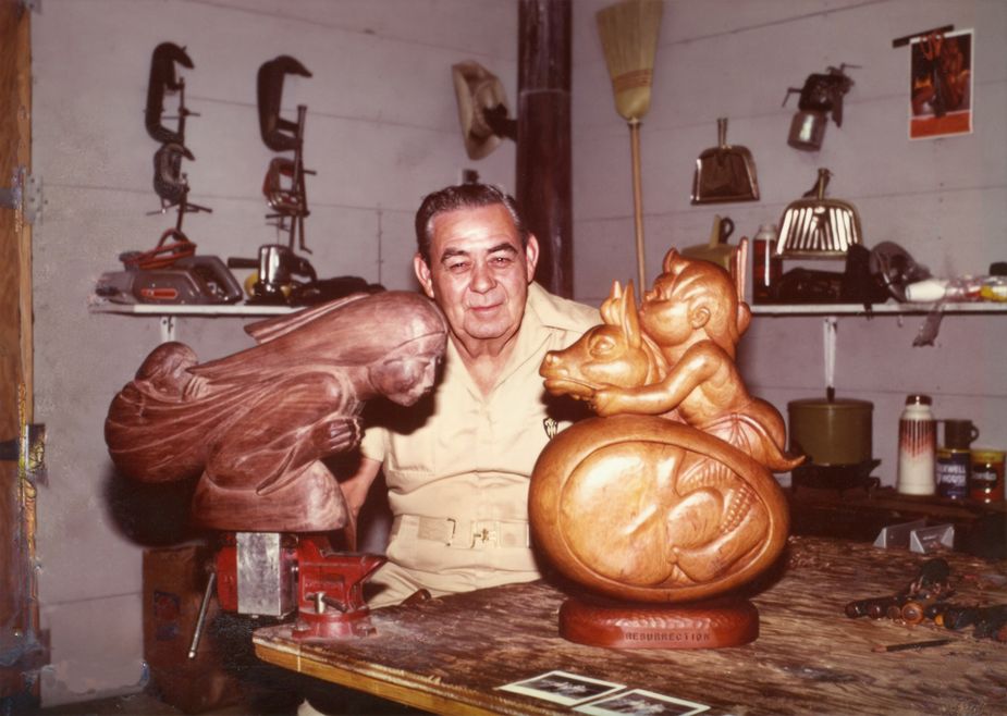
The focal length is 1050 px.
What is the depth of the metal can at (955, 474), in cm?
436.3
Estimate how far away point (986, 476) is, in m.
4.312
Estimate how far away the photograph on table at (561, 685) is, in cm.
169.5
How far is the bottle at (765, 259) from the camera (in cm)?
499.6
